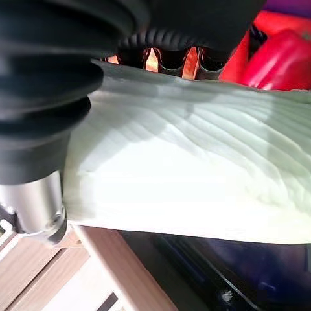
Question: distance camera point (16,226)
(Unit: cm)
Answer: Around 7.2 centimeters

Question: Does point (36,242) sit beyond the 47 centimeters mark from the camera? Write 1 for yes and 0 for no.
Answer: 0

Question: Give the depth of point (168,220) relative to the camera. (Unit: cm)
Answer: Around 9.5 centimeters

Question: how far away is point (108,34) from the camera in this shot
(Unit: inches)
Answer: Around 2.2 inches

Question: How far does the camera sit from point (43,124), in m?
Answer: Around 0.055 meters

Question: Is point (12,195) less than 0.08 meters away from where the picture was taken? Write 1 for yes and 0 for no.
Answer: 1

